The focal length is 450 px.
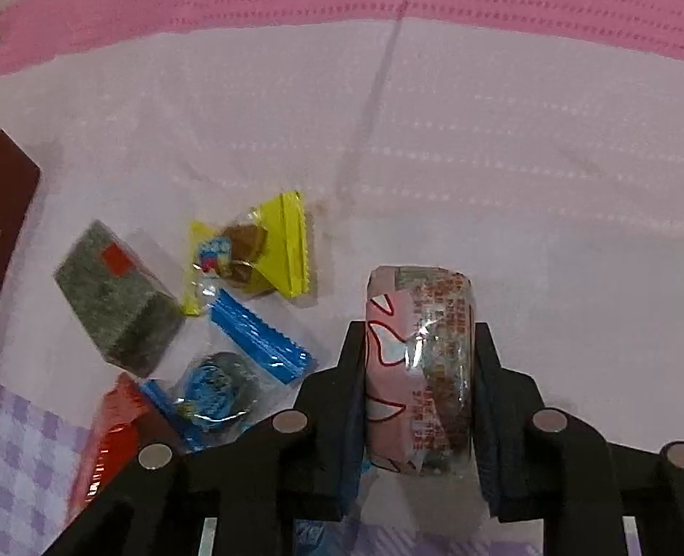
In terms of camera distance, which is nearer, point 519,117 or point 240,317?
point 240,317

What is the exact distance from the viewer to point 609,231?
0.517ft

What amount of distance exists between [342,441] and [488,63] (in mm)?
198

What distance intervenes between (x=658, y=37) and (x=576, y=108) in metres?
0.092

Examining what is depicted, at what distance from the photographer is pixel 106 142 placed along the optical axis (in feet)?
0.775

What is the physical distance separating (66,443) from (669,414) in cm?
25.3

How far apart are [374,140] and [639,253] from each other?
0.410 ft

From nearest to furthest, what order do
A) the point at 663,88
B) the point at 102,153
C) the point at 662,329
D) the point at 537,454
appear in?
the point at 537,454
the point at 662,329
the point at 663,88
the point at 102,153

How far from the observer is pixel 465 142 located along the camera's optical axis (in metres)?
0.186

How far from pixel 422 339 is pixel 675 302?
11.8 centimetres

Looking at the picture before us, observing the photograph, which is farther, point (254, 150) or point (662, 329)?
point (254, 150)

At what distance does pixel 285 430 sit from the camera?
81mm

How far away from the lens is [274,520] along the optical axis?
0.200 ft

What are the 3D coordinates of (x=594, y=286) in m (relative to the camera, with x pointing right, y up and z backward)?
(0.095, -0.005, -0.152)

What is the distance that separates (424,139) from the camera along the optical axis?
19.0cm

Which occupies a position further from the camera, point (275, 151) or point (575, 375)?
point (275, 151)

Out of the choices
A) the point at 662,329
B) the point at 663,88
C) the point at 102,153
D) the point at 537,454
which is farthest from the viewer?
the point at 102,153

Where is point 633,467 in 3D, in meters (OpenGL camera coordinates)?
(0.050, -0.037, -0.064)

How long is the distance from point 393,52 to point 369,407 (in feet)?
0.615

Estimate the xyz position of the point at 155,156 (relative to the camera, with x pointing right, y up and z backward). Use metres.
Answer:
(-0.102, 0.061, -0.221)

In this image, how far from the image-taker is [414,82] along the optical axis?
20.4cm

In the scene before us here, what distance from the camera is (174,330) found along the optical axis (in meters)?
0.181

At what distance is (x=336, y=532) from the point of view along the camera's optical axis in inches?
5.29
